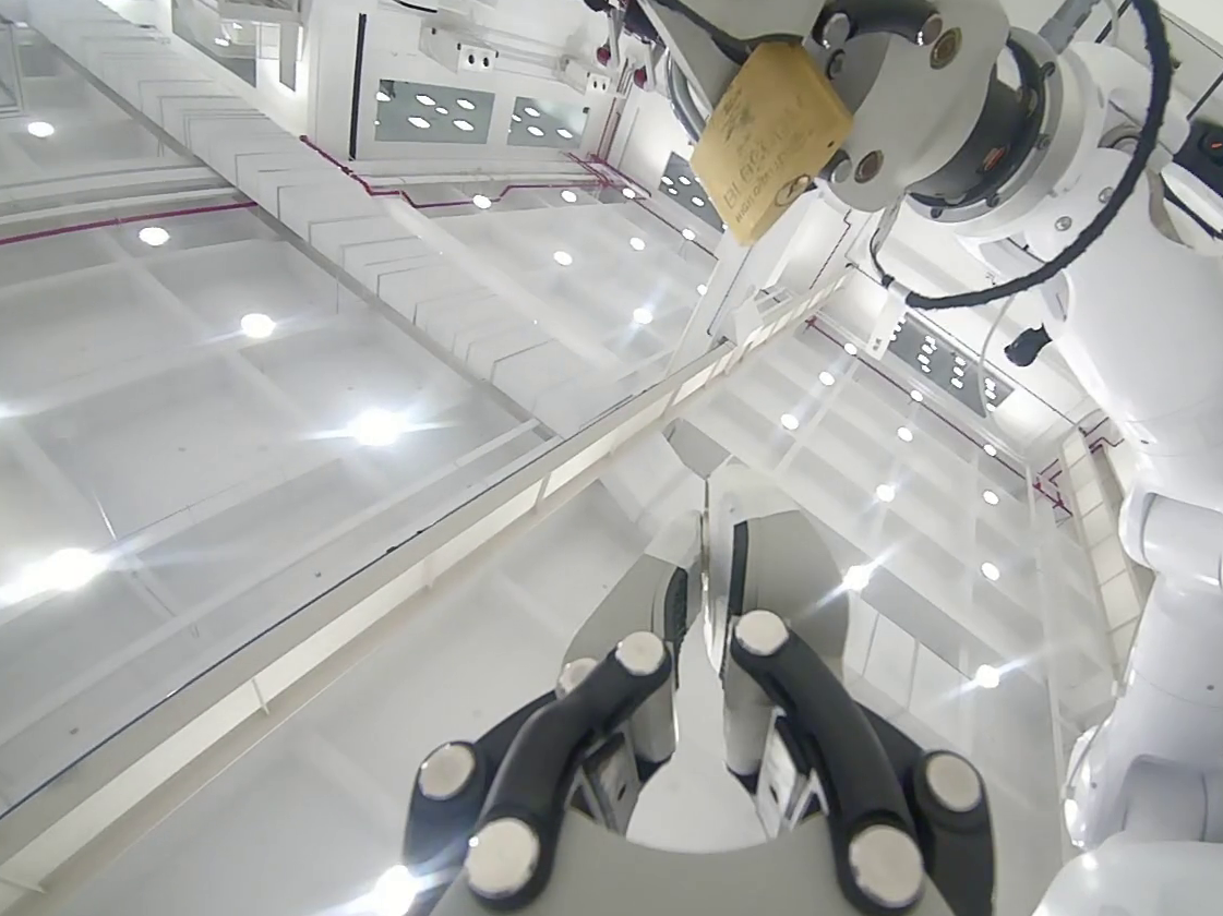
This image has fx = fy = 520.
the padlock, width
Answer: 4.1 cm
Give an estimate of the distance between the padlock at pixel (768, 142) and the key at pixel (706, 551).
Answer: 10.7 cm
